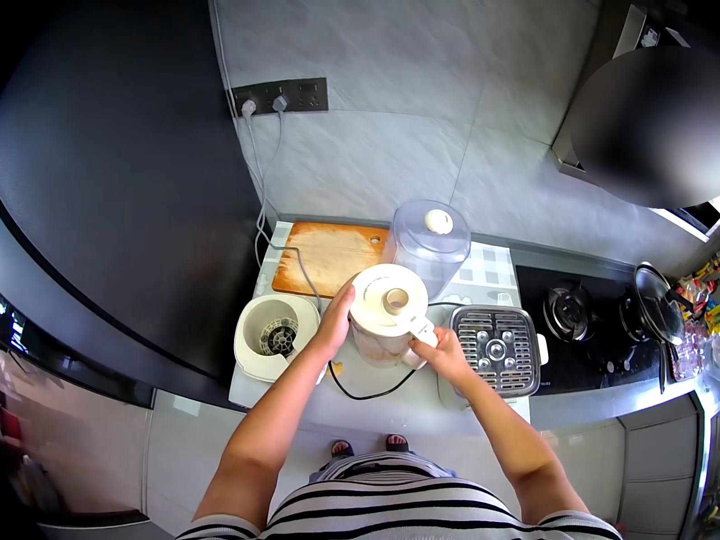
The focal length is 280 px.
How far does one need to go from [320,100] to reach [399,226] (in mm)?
353

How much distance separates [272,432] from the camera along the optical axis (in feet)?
0.989

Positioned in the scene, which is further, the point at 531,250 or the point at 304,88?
the point at 531,250

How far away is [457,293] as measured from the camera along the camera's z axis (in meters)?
0.767

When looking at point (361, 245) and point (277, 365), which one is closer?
point (277, 365)

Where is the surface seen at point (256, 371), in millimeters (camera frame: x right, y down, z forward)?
(-213, 201, 507)

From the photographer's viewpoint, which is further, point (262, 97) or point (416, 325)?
point (262, 97)

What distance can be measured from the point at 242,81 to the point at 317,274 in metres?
0.570

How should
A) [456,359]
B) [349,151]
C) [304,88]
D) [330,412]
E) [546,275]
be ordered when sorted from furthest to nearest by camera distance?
[546,275]
[349,151]
[330,412]
[304,88]
[456,359]

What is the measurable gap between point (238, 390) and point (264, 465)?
430mm

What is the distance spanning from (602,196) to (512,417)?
76.5 cm

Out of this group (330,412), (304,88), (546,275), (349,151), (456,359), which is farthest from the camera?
(546,275)

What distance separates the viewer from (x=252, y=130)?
1.995 ft

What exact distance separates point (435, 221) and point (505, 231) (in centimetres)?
37.6

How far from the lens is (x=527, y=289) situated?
29.96 inches

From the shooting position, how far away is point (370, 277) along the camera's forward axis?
483mm

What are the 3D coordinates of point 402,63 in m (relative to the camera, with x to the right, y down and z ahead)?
(0.075, -0.423, 0.448)

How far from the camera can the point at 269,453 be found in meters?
0.288

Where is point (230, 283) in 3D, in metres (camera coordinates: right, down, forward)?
(-0.384, 0.037, 0.758)

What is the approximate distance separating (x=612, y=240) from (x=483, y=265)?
565mm

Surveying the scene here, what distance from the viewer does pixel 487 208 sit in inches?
29.91

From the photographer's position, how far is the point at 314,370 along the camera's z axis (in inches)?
15.81

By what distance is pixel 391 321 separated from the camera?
43.5 cm
